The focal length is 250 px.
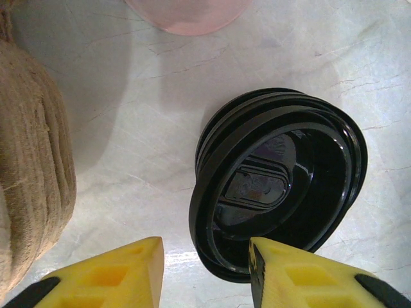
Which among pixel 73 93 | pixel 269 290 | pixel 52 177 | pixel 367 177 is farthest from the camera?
pixel 367 177

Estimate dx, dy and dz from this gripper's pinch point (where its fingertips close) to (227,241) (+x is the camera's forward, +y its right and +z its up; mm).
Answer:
(34, 11, -8)

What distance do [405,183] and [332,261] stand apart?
16.9cm

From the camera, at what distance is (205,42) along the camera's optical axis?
0.157m

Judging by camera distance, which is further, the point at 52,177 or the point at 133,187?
the point at 133,187

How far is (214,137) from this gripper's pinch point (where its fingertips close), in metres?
0.050

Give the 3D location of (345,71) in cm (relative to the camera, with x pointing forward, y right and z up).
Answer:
(17.0, 9.7, 5.7)

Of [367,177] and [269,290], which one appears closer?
[269,290]

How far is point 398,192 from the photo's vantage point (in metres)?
0.192

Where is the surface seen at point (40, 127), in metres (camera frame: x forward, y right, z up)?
(0.093, -0.060, 0.010)

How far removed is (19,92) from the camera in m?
0.084

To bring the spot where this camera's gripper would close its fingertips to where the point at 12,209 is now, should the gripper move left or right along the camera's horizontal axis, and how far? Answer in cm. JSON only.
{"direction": "left", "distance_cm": 5.8}

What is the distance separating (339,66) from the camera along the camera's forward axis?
169 mm

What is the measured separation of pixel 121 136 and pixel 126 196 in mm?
41

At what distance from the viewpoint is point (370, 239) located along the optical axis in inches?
7.75

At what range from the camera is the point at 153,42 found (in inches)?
6.03

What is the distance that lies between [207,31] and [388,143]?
0.152 meters

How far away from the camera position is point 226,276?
0.391 ft

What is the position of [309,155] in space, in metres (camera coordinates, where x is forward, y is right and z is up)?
(0.142, 0.060, -0.001)

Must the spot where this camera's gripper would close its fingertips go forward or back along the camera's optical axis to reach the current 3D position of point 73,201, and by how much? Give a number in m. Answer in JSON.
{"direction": "forward", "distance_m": 0.026}

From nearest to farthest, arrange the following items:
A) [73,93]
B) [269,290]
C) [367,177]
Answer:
[269,290], [73,93], [367,177]

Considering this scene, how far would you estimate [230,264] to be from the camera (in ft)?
0.382

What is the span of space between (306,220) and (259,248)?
8.0cm

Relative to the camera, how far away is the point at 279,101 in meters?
0.111

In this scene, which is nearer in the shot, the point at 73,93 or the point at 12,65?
the point at 12,65

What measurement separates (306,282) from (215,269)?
5.4cm

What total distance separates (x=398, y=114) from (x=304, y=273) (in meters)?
0.170
